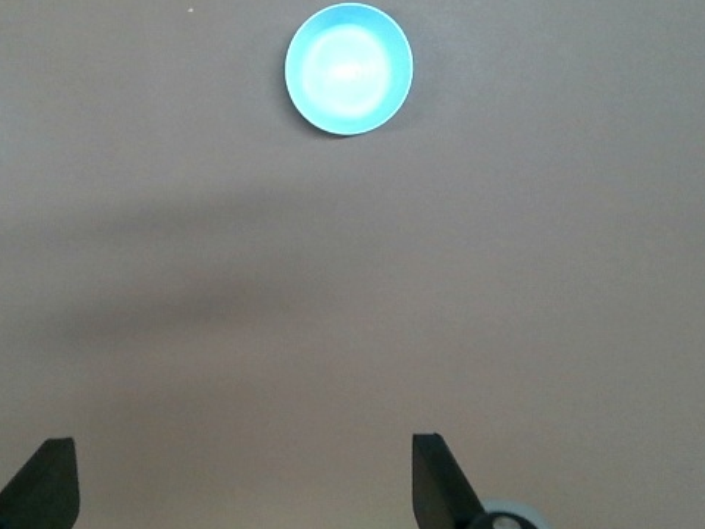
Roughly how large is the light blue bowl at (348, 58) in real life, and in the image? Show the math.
Physical size ≈ 12.3 cm
Opposite edges: (348, 3), (348, 134)
Size in the image = 134 − 3 = 131 px
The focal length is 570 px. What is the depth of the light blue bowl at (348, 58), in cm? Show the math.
Distance = focal length × physical size ÷ size in the image = 570 × 12.3 ÷ 131 = 53.5 cm
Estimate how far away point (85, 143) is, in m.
0.596
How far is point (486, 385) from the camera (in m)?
0.634
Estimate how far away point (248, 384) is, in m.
0.645
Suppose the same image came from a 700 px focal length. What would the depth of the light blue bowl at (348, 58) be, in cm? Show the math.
Distance = focal length × physical size ÷ size in the image = 700 × 12.3 ÷ 131 = 65.7 cm
